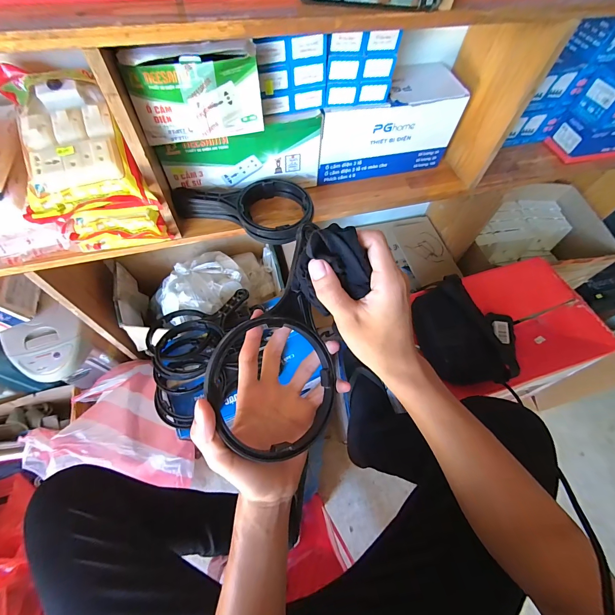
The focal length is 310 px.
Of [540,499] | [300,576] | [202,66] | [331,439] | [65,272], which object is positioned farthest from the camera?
[331,439]

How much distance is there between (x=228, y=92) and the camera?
0.423 m

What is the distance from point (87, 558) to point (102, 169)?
536 mm

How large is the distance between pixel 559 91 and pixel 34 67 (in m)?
0.970

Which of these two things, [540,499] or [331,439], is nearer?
[540,499]

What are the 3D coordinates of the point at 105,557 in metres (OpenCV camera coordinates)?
(-0.287, 0.357, 0.443)

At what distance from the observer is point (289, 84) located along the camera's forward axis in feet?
1.558

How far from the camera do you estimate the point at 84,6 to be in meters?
0.322

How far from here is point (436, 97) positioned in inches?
23.13

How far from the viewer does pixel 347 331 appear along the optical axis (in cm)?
28.1

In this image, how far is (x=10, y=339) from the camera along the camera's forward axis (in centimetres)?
70.8

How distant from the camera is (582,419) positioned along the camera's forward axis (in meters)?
1.095

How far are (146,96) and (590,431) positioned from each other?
1.542m

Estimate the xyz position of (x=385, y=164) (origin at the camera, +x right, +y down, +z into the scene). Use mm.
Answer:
(164, -300, 653)

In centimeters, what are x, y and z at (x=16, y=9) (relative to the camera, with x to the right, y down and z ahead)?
(-29.6, -30.3, 31.6)

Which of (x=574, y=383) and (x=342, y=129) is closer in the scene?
(x=342, y=129)

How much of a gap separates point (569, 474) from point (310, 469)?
926mm

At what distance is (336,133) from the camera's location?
55.7 centimetres

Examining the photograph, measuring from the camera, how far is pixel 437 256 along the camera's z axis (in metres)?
0.934

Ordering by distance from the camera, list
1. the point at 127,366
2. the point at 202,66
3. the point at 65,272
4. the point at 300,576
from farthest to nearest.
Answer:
the point at 127,366 > the point at 65,272 > the point at 300,576 > the point at 202,66

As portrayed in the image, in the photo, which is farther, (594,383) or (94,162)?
(594,383)

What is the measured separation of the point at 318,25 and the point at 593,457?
1.455 meters

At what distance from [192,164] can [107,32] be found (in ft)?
0.738
